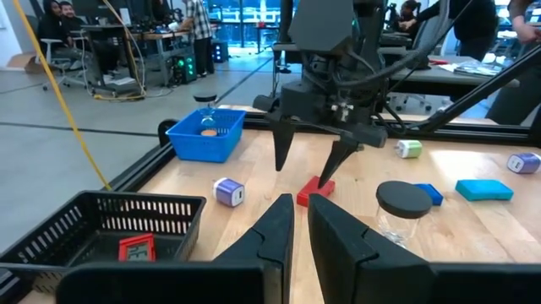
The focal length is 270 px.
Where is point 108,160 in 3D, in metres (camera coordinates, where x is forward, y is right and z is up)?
(2.186, -1.319, -0.040)

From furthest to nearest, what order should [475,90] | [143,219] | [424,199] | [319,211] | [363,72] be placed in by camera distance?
[475,90]
[143,219]
[363,72]
[424,199]
[319,211]

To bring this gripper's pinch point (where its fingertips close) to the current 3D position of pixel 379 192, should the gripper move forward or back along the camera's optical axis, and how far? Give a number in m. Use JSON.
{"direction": "forward", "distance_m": 0.135}

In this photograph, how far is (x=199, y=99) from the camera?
540 millimetres

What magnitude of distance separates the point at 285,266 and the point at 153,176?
1.445 feet

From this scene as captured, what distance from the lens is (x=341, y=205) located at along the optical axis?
0.386 m

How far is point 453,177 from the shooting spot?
1.477 feet

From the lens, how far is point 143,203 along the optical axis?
321 millimetres

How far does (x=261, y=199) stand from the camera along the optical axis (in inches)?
15.71

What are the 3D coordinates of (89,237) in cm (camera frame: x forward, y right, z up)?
(31.9, -21.6, -9.7)

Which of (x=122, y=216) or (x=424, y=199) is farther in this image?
(x=122, y=216)

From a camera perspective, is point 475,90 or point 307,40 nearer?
point 307,40

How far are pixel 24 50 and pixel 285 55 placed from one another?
230.16 inches

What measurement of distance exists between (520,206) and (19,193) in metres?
2.449

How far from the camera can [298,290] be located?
0.267 m

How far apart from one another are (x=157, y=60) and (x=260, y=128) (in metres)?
3.935

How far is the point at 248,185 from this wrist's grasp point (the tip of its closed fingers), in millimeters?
329

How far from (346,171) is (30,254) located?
421 millimetres

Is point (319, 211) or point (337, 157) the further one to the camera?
point (337, 157)

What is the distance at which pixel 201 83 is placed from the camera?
4.053 metres

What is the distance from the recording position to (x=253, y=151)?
1.772 ft

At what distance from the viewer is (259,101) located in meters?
0.382

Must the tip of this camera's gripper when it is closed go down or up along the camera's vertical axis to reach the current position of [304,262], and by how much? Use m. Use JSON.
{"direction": "down", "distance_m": 0.098}

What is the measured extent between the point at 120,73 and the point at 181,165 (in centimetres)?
401.3

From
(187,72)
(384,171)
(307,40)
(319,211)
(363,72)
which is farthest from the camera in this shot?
(187,72)

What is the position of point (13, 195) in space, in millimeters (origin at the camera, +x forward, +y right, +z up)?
(1752, -1672, -262)

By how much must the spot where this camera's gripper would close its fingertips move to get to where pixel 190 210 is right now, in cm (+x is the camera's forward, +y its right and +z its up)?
(20.4, -10.4, -4.5)
